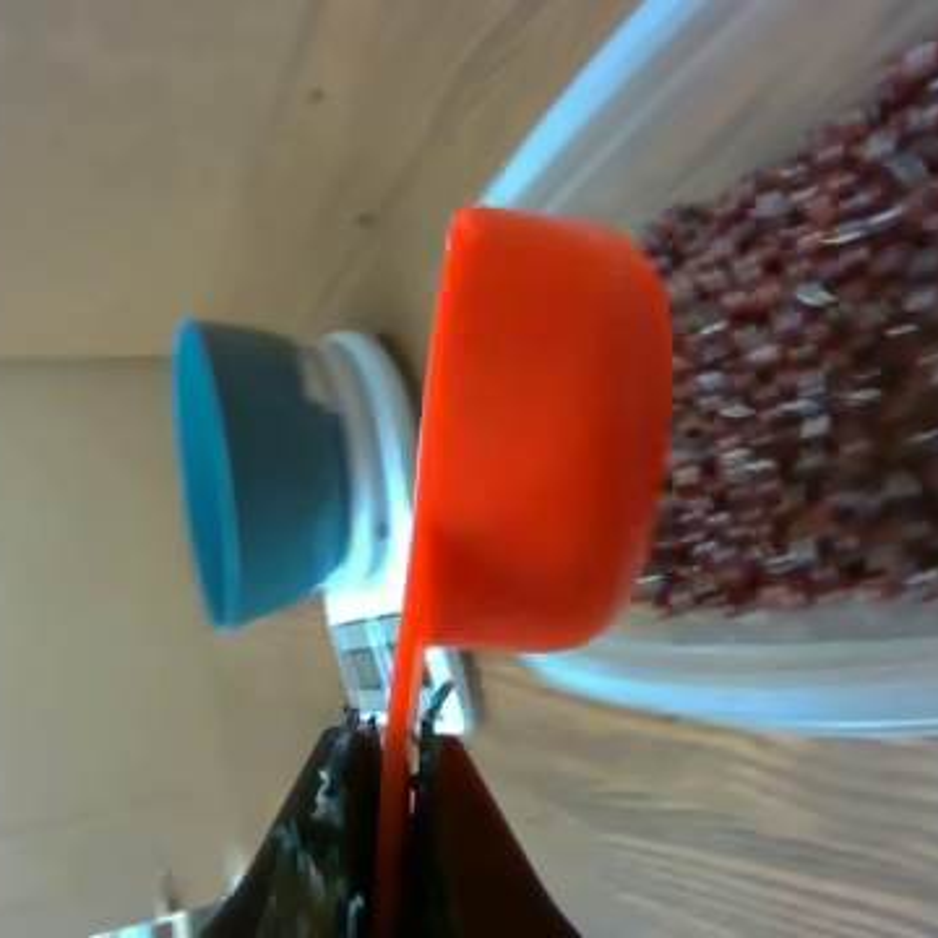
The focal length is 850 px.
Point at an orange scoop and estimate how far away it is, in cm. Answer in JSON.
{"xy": [545, 394], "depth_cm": 8.7}
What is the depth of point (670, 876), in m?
0.28
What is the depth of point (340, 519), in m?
0.41
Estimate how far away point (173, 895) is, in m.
1.13
